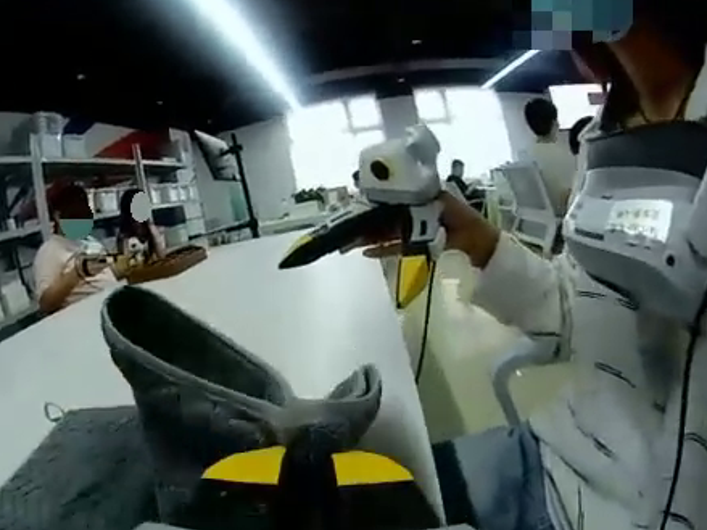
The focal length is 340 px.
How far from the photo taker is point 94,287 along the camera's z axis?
1196mm

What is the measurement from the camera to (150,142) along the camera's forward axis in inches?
167.92

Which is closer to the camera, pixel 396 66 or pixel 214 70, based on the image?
pixel 214 70

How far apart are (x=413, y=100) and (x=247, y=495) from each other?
6.379 meters

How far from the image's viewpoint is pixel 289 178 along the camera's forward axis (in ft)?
19.055

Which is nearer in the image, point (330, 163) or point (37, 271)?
point (37, 271)

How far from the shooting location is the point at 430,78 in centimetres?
523.3

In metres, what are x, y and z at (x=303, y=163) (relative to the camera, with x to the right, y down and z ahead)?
(-0.845, -1.813, 5.812)

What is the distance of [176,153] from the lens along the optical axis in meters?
4.487

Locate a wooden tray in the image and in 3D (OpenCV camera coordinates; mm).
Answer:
[163, 266], at (-739, -6, 1184)

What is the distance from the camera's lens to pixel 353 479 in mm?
81

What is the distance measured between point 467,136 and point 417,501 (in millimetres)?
6310

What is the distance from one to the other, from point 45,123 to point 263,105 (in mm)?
3990

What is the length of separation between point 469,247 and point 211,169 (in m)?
1.896

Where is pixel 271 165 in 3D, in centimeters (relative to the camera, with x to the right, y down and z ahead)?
(-141.6, -180.4, 576.2)

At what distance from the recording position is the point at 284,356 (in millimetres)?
388

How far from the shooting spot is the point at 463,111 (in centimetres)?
547.2

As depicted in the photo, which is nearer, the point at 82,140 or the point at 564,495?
the point at 564,495

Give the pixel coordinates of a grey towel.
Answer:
(203,397)
